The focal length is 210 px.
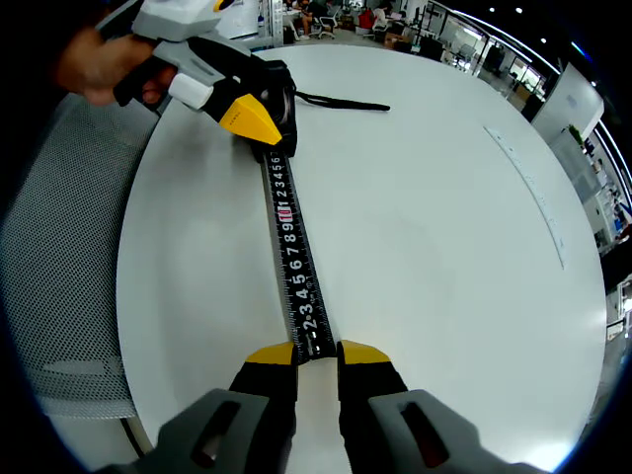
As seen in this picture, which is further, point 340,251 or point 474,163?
point 474,163

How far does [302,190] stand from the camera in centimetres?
17.1

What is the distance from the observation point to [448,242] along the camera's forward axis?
0.16 m

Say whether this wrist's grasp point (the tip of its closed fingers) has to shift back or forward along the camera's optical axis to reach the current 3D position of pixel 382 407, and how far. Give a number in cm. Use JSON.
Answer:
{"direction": "back", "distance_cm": 7.5}

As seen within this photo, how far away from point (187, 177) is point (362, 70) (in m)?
0.37

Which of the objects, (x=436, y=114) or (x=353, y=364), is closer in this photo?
(x=353, y=364)

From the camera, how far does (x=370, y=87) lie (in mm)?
264

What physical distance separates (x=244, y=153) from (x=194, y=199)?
2.70 inches

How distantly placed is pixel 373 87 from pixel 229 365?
400 mm

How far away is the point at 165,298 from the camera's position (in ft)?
0.42

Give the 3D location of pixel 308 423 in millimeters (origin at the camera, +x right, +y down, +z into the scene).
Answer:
(-7, 121, 102)

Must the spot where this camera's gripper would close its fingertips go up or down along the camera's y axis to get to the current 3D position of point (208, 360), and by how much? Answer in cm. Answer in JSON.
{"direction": "down", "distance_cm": 2.1}

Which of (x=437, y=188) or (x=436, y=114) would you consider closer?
(x=437, y=188)

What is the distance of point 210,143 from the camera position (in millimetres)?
197

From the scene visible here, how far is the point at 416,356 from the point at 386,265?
73 mm

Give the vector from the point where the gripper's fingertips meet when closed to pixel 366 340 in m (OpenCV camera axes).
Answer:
(0.028, 0.003, 0.002)

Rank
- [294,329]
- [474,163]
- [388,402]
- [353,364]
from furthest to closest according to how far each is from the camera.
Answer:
[474,163] > [294,329] > [353,364] > [388,402]

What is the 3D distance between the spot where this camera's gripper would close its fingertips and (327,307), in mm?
21

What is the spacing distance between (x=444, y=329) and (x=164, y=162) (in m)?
0.33

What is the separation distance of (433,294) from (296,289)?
0.10 metres

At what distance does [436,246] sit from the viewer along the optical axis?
0.512 ft

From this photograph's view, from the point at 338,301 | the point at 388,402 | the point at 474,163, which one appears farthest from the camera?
the point at 474,163

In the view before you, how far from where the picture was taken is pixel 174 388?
101 mm

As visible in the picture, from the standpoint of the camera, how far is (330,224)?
6.27 inches

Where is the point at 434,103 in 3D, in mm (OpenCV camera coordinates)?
(204, -247, 266)

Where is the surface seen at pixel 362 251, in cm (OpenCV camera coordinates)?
(3.2, 0.6, 15.2)

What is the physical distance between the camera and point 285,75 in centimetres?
12.7
